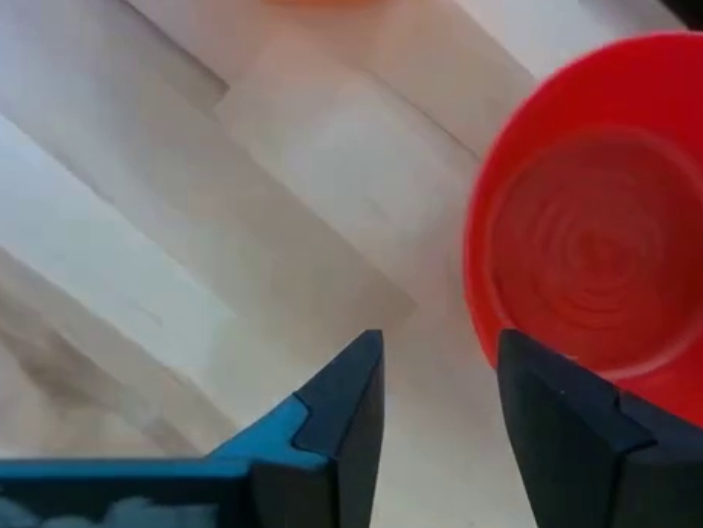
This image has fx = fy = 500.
What's the left/right, up/down, in/out move that gets the jaws onto the red bowl located at column 674, row 229? 3.4 in right, 0.3 in up, 3.0 in forward.
